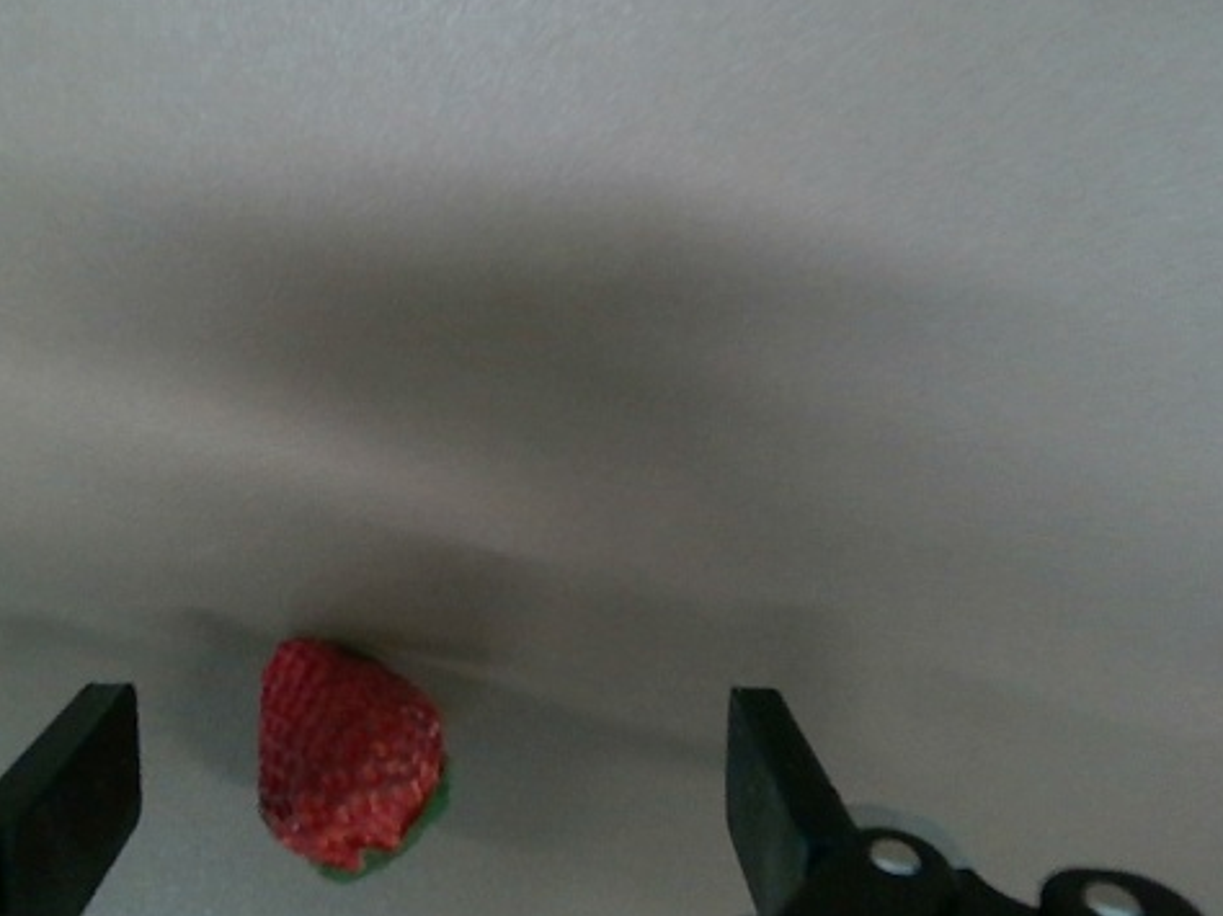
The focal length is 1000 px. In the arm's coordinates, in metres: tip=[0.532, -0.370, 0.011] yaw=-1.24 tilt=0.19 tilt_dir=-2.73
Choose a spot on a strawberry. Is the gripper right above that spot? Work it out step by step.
Strawberry: at (349, 734)
Where the gripper would land: (439, 648)
Error right in the image ≈ -0.014 m
Error up in the image ≈ -0.005 m
Image right, in the arm's axes = (cos(yaw), sin(yaw)) = (cos(-1.24), sin(-1.24)) = (0.325, -0.946)
Image up, in the arm's axes = (-sin(yaw), cos(yaw)) = (0.946, 0.325)
Move = error right × image right + error up × image up = -0.014 × (0.325, -0.946) + (-0.005) × (0.946, 0.325) = (-0.009, 0.012) m
Goal = tip + move = (0.532, -0.370) + (-0.009, 0.012) = (0.523, -0.358) m
Distance to move = √((-0.009)² + 0.012²) = 0.015 m
Lined up (within 0.02 m)? 0.015 < 0.02, so yes
